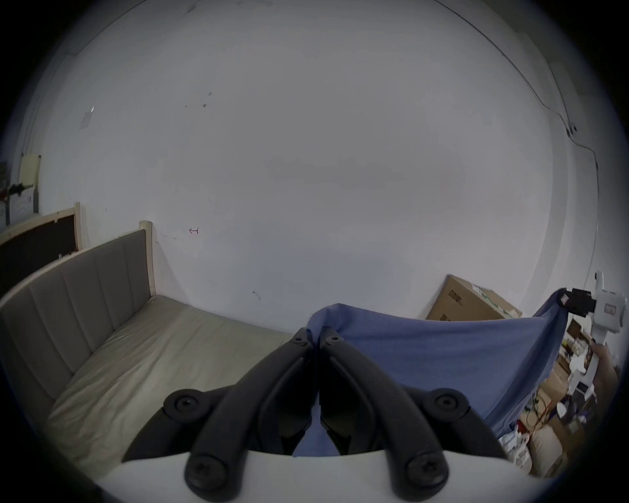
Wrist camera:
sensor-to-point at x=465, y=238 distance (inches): 30.3
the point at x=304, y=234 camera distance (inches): 28.4
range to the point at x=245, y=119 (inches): 22.4
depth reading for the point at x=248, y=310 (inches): 31.9
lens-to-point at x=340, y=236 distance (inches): 28.8
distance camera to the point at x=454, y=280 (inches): 30.8
